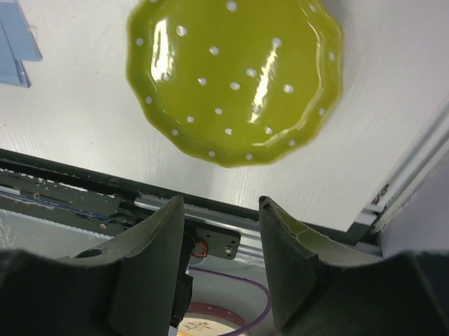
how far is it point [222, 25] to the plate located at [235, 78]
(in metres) 0.047
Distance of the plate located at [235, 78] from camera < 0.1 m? Nope.
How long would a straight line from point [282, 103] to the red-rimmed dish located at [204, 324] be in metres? 0.525
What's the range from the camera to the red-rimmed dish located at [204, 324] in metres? 0.589
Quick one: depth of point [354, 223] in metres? 0.387
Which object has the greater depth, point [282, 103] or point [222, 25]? point [282, 103]
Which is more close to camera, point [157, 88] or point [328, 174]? point [157, 88]
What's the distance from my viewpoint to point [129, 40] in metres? 0.238
